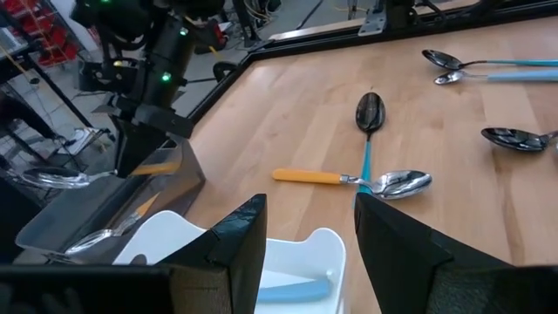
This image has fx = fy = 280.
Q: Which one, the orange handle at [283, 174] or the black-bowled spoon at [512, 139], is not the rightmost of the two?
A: the orange handle
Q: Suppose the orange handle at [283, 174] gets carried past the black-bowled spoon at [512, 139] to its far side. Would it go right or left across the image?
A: right
